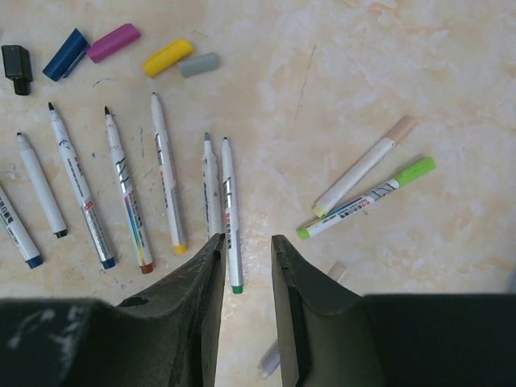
left/right shift for the lime-ended pen at pixel column 425, row 165 (millimetres; count left as positive): -154
viewer distance to the yellow cap at pixel column 178, row 48 (millimetres): 245
the yellow cap at pixel column 178, row 48 L/R of the gripper: left
fingertip-to-magenta cap at pixel column 126, row 34 lateral offset (millimetres; positive means left): 97
forward distance from fingertips along the tool axis to the lime-ended pen at pixel column 425, row 165 (millimetres): 121
lens-to-magenta cap at pixel column 126, row 34 distance (millimetres): 239
